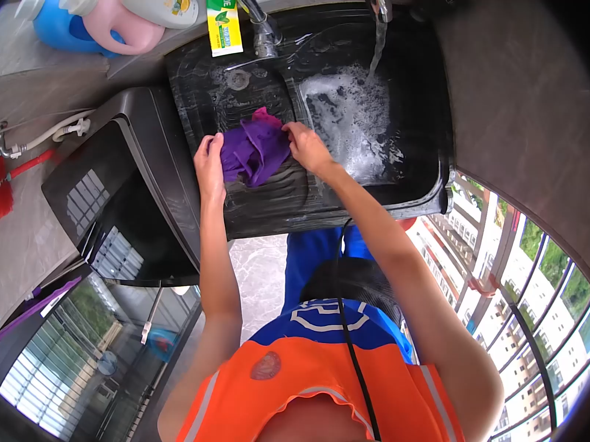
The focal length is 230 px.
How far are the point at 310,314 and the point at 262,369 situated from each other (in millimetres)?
119

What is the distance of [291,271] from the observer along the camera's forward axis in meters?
0.637

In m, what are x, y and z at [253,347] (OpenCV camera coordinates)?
(-0.049, 0.159, 0.249)

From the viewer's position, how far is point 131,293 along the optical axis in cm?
211.1

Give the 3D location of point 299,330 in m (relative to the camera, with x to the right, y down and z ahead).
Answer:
(0.008, 0.145, 0.277)

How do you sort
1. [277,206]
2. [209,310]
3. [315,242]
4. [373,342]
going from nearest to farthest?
[373,342] → [209,310] → [277,206] → [315,242]

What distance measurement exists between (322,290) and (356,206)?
192 millimetres

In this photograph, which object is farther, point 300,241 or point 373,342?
point 300,241

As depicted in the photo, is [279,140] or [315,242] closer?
[279,140]

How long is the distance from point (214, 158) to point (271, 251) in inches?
49.81

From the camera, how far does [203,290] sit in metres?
0.393

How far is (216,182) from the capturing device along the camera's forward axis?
1.212 feet

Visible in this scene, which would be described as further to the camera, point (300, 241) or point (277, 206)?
point (300, 241)

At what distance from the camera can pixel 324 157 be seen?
0.448 m

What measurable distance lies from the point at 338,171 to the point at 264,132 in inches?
6.77

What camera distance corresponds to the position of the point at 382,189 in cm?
68.0

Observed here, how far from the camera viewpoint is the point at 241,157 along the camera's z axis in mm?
403

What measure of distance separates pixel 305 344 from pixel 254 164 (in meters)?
0.362

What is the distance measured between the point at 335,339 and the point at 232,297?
0.779ft

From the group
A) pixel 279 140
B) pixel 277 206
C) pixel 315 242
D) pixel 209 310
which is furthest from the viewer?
pixel 315 242

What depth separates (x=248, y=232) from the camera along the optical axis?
61.2cm

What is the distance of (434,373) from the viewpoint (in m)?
0.163

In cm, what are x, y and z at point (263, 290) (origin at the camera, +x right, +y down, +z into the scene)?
(-25.4, 56.7, 178.5)
